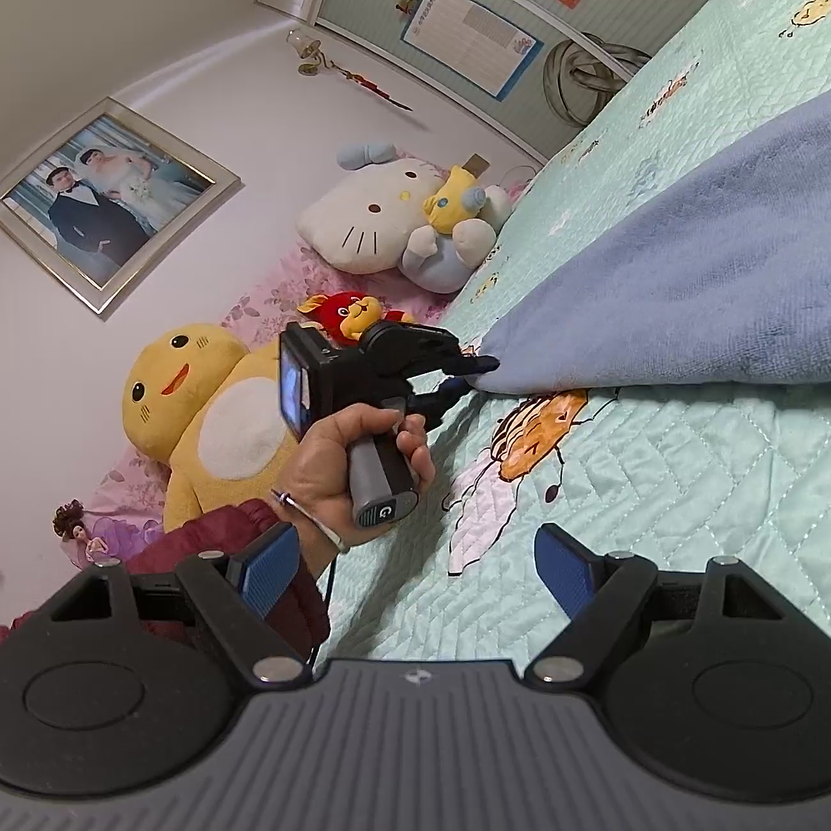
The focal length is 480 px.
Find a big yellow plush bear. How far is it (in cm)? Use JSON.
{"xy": [201, 408], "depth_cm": 98.8}
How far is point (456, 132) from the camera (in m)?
2.073
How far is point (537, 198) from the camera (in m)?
1.022
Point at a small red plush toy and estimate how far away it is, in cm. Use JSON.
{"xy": [346, 316], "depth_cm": 125.8}
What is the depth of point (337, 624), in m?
0.378
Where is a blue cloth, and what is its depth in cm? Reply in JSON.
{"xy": [747, 278], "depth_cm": 13.9}
